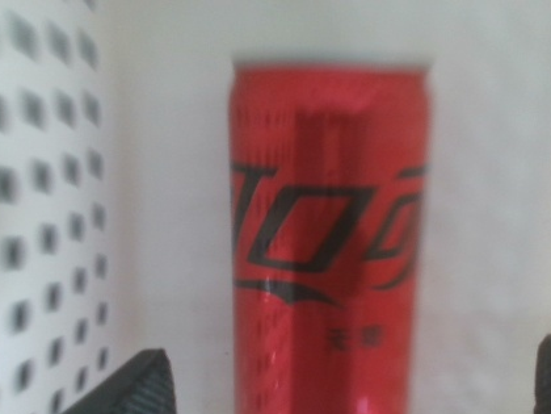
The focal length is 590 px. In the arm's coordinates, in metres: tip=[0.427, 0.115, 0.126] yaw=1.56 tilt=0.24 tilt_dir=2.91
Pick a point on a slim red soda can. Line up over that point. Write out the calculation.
Slim red soda can: at (328, 250)
Spot straight below the gripper: (345, 325)
Gap right in the picture ≈ -0.004 m
Gap up in the picture ≈ 0.022 m
Picture right, in the arm's axes = (cos(yaw), sin(yaw)) = (cos(1.56), sin(1.56)) = (0.011, 1.000)
Picture up, in the arm's axes = (-sin(yaw), cos(yaw)) = (-1.000, 0.011)
Move = gap right × picture right + gap up × picture up = -0.004 × (0.011, 1.000) + 0.022 × (-1.000, 0.011) = (-0.022, -0.004) m
New position = tip + move = (0.427, 0.115) + (-0.022, -0.004) = (0.405, 0.111) m
Distance to move = √((-0.022)² + (-0.004)²) = 0.022 m
Already lined up (within 0.02 m)? 0.022 ≥ 0.02, so no
